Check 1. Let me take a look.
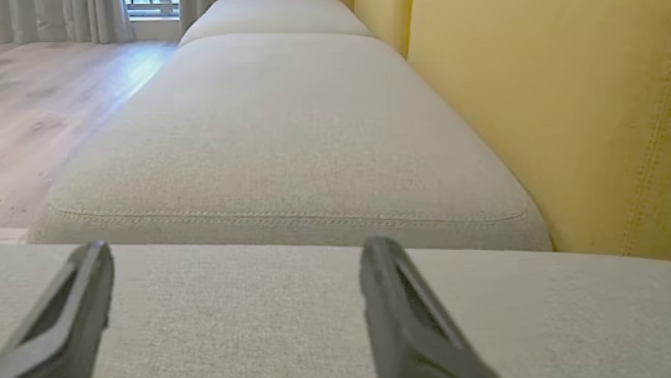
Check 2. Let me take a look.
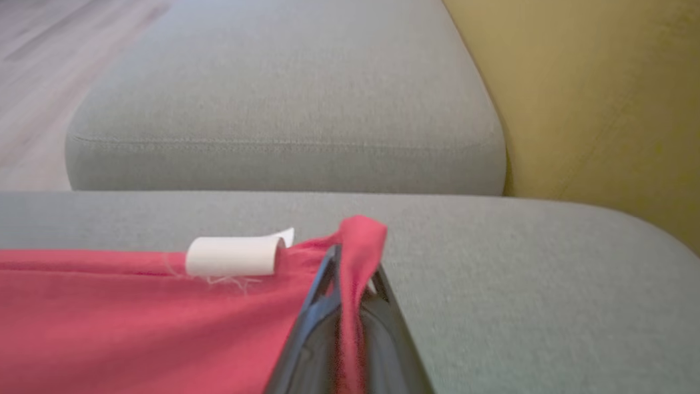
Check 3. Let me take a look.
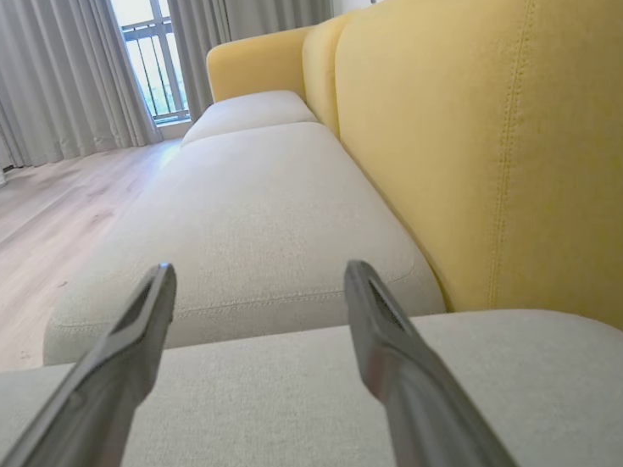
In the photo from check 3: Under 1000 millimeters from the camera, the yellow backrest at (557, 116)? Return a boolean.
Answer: True
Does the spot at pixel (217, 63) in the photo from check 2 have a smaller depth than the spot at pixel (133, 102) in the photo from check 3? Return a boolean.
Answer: True
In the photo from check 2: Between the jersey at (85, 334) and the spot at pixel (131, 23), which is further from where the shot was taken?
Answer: The spot at pixel (131, 23).
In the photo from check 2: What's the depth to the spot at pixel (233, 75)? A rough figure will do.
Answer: About 410 millimeters.
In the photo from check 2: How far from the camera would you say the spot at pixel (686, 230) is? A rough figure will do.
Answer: About 379 millimeters.
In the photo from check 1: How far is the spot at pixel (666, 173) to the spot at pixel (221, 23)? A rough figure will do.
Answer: About 1455 millimeters.
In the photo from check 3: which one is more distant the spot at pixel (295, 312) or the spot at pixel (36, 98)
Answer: The spot at pixel (36, 98).
